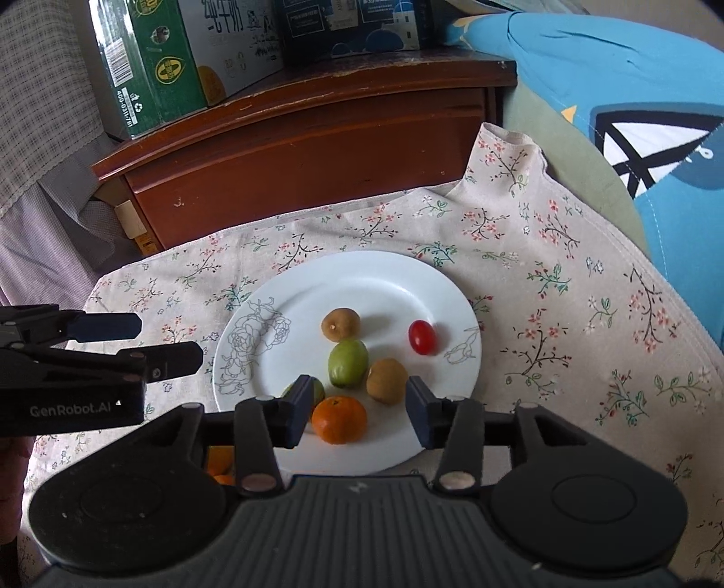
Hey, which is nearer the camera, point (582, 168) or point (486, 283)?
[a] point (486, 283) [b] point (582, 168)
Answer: [b] point (582, 168)
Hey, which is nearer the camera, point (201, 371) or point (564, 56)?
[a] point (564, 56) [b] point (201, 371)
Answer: [a] point (564, 56)
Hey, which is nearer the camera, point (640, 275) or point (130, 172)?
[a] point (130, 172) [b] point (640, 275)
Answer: [b] point (640, 275)
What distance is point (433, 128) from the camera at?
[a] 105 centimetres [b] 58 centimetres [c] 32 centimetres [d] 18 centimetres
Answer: [c] 32 centimetres
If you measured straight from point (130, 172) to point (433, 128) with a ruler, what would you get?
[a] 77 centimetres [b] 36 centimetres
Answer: [b] 36 centimetres
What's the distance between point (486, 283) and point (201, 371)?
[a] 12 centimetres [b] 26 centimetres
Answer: [b] 26 centimetres
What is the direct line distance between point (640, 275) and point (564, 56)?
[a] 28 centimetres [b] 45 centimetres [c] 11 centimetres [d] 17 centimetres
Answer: [d] 17 centimetres
